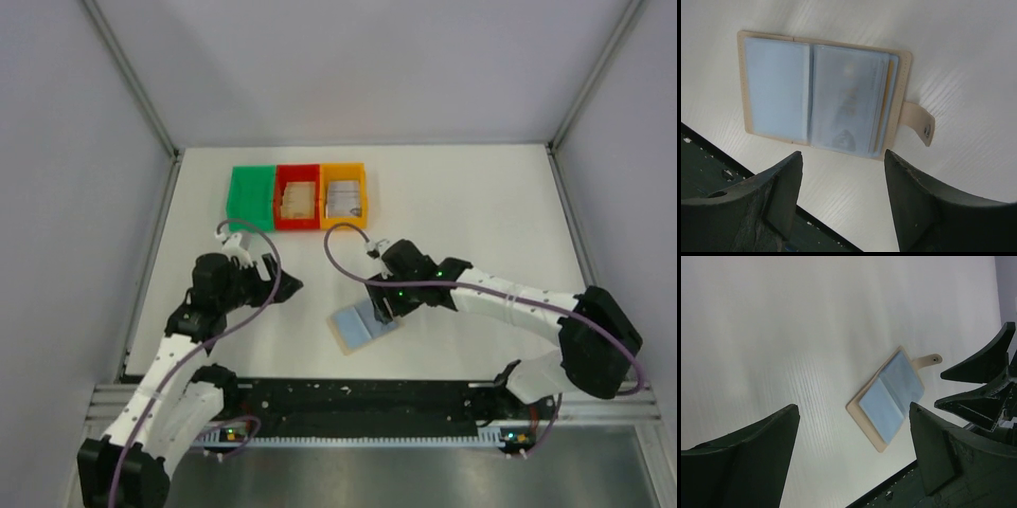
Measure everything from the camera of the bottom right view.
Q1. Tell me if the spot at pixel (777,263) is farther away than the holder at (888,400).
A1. no

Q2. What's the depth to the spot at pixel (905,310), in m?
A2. approximately 0.38 m

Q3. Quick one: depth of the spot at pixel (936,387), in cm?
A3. approximately 43 cm

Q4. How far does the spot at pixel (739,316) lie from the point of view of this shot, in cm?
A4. approximately 22 cm

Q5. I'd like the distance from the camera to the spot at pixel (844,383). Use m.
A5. approximately 0.29 m

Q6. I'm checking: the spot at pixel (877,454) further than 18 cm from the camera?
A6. yes

